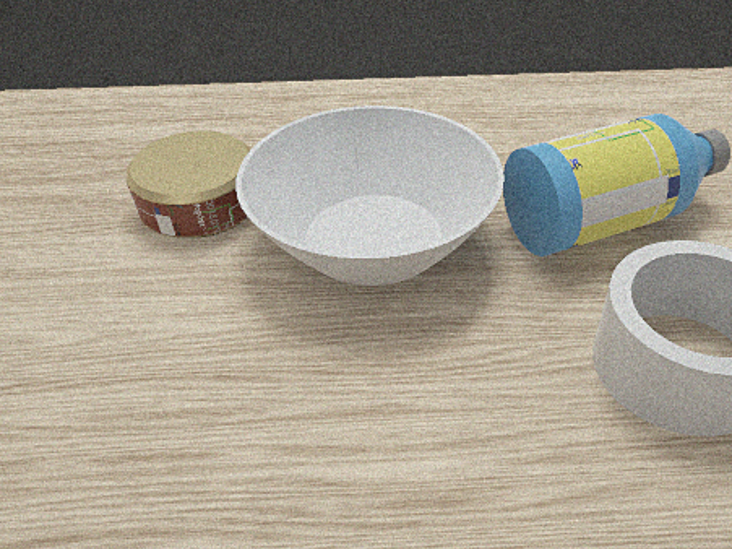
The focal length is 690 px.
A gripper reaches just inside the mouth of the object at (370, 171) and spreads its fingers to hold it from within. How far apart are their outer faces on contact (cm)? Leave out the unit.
15.6
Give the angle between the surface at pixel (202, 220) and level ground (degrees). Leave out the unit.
90
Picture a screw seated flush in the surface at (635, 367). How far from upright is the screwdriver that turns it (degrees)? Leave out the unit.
90
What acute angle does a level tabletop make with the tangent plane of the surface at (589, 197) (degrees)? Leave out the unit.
59
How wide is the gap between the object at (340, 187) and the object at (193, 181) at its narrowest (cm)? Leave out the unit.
1.4
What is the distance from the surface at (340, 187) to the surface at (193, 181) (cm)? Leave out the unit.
9.8
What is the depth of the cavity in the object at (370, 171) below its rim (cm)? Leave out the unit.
4.9
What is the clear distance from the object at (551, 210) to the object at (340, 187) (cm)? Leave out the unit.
0.7
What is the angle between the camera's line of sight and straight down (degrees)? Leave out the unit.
48
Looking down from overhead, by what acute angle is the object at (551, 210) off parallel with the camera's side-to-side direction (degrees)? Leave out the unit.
21
